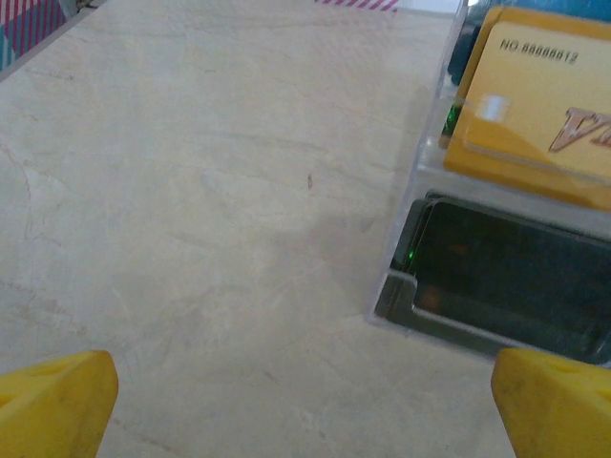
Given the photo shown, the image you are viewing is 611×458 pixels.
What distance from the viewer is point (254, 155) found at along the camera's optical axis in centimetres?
22.1

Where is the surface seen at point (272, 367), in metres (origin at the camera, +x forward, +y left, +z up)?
(0.143, 0.011, -0.053)

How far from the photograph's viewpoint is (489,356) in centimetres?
14.9

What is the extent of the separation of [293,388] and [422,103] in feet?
0.710

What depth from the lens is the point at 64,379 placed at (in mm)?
75

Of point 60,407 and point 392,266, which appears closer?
point 60,407

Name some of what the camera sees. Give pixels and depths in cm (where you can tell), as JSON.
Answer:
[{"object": "yellow card", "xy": [534, 105], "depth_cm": 13.2}, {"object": "clear compartment tray", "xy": [399, 286]}, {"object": "black card", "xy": [516, 277], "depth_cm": 13.0}]

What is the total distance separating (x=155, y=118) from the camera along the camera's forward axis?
0.781ft

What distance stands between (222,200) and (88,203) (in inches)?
2.68

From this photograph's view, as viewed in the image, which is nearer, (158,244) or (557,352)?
(557,352)

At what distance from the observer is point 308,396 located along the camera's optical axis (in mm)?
137

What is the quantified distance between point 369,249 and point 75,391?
0.438ft

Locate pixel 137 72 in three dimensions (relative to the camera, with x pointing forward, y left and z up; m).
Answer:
(0.272, 0.119, 0.115)

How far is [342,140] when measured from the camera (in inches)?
9.21

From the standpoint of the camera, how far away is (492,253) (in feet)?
0.424

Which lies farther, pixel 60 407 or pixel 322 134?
pixel 322 134

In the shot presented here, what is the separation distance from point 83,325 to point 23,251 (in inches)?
2.10

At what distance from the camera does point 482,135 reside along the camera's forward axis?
141mm
